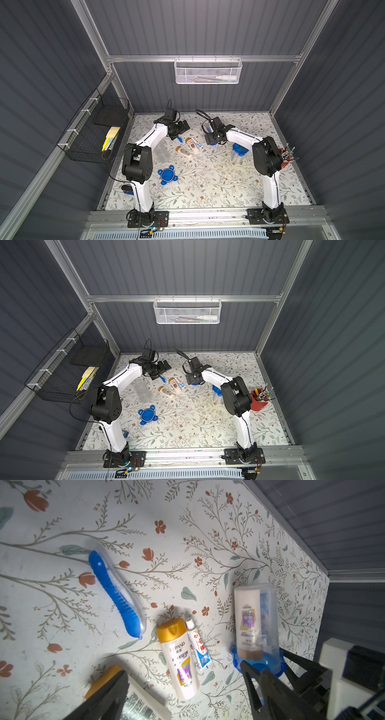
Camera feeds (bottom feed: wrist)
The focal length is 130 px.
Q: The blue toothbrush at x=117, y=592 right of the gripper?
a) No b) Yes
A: a) No
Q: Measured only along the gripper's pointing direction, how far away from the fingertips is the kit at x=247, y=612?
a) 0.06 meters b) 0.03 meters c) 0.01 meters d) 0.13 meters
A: d) 0.13 meters
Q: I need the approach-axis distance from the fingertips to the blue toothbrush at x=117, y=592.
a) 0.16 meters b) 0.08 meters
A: b) 0.08 meters
